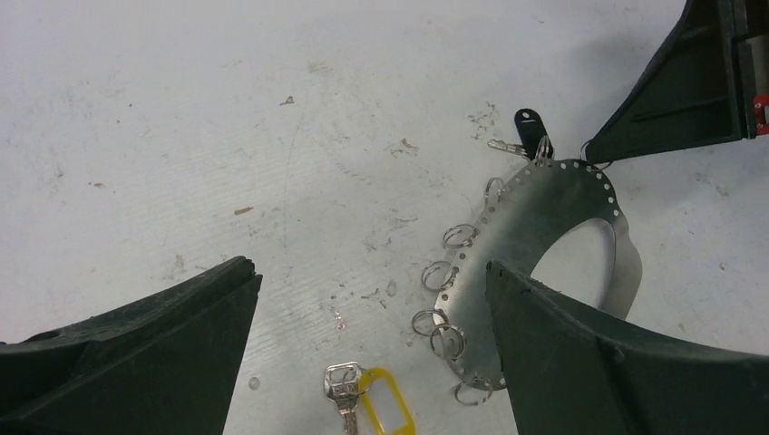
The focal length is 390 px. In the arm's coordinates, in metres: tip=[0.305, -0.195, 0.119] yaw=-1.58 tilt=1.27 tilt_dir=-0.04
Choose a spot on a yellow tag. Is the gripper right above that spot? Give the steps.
Yellow tag: pixel (388, 414)
Spot straight below the gripper: (355, 312)
Gap right in the image ≈ 0.022 m
Gap up in the image ≈ -0.059 m
Image right, in the arm's axes = (cos(yaw), sin(yaw)) = (cos(-1.58), sin(-1.58)) = (-0.009, -1.000)
Image up, in the arm's axes = (-sin(yaw), cos(yaw)) = (1.000, -0.009)
Move = gap right × image right + gap up × image up = 0.022 × (-0.009, -1.000) + (-0.059) × (1.000, -0.009) = (-0.059, -0.021) m
Target = tip + move = (0.305, -0.195) + (-0.059, -0.021) = (0.246, -0.216) m
Distance to move = √((-0.059)² + (-0.021)²) = 0.063 m
Lined up (within 0.02 m)? 0.063 ≥ 0.02, so no
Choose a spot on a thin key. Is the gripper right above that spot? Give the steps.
Thin key: pixel (343, 373)
Spot straight below the gripper: (355, 312)
Gap right in the image ≈ -0.006 m
Gap up in the image ≈ -0.037 m
Image right, in the arm's axes = (cos(yaw), sin(yaw)) = (cos(-1.58), sin(-1.58)) = (-0.009, -1.000)
Image up, in the arm's axes = (-sin(yaw), cos(yaw)) = (1.000, -0.009)
Move = gap right × image right + gap up × image up = -0.006 × (-0.009, -1.000) + (-0.037) × (1.000, -0.009) = (-0.037, 0.006) m
Target = tip + move = (0.305, -0.195) + (-0.037, 0.006) = (0.268, -0.189) m
Distance to move = √((-0.037)² + 0.006²) = 0.037 m
Lined up (within 0.02 m)? 0.037 ≥ 0.02, so no
